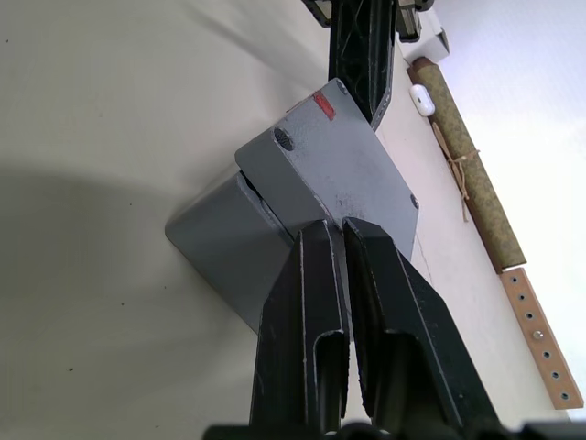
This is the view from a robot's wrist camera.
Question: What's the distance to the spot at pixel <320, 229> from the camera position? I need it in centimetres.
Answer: Approximately 9.6 centimetres

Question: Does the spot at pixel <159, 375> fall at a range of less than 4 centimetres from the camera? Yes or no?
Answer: No

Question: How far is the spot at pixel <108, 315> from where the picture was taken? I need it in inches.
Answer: Approximately 3.6 inches

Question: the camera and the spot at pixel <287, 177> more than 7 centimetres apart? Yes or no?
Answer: Yes

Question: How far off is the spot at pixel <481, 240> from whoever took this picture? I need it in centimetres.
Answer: Approximately 54.9 centimetres

